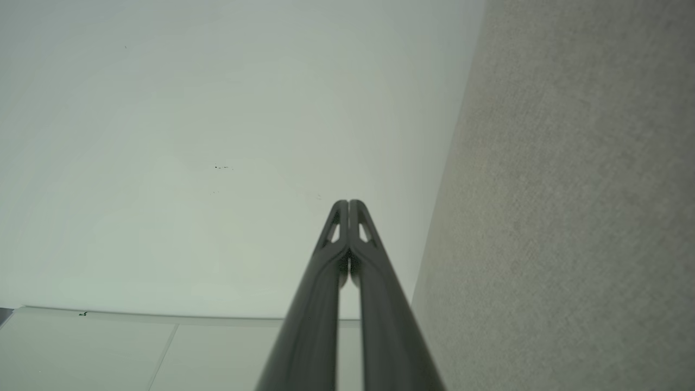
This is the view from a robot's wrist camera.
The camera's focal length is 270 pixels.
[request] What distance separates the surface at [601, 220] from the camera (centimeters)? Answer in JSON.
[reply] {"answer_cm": 14.1}
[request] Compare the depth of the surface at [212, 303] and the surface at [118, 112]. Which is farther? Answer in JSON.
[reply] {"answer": "surface at [212, 303]"}
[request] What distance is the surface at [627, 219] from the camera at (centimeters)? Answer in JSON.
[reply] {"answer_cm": 12.7}
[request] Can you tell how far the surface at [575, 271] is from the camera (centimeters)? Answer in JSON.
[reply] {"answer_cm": 15.8}
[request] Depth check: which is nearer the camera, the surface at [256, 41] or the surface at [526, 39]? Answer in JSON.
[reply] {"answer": "surface at [526, 39]"}
